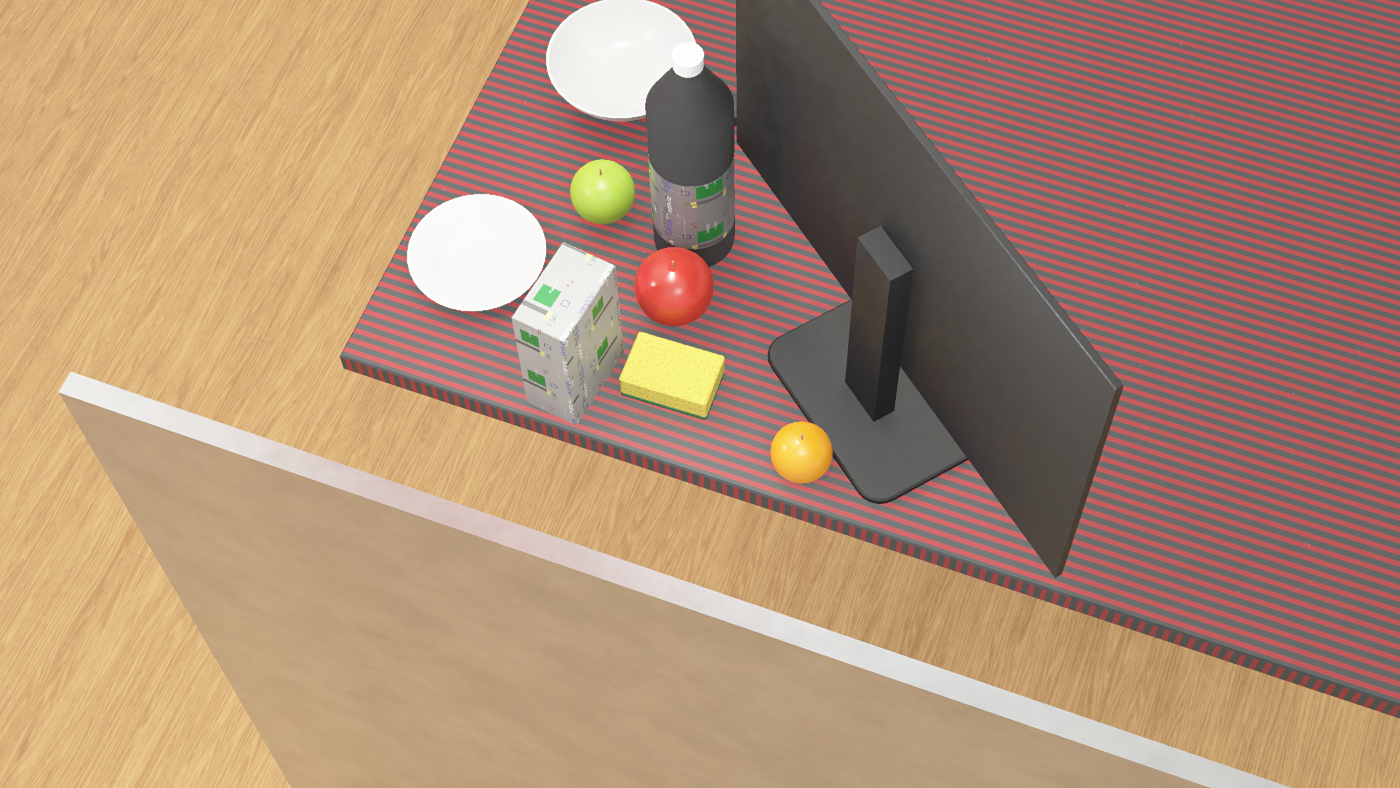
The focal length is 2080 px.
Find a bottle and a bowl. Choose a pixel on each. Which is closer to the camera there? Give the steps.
Bottle: pixel (692, 157), depth ≈ 205.1 cm
Bowl: pixel (614, 56), depth ≈ 236.7 cm
Comparison: 205.1 < 236.7
Closer to the camera: bottle
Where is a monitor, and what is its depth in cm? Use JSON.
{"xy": [913, 293], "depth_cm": 192.7}
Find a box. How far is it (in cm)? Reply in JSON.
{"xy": [569, 333], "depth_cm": 199.6}
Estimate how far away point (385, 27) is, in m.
3.528
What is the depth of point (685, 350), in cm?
214.1
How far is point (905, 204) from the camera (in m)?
1.842
